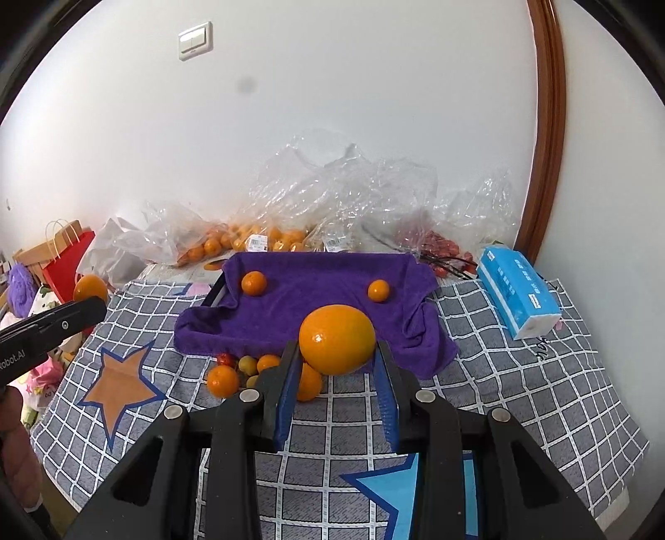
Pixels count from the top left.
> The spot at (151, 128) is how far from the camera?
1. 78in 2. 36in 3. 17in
3
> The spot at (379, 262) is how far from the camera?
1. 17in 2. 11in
1
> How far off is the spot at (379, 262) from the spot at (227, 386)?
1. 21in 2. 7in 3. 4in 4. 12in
4
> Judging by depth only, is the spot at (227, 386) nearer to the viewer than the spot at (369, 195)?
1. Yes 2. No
1
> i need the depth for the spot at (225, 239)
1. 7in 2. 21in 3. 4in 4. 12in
2
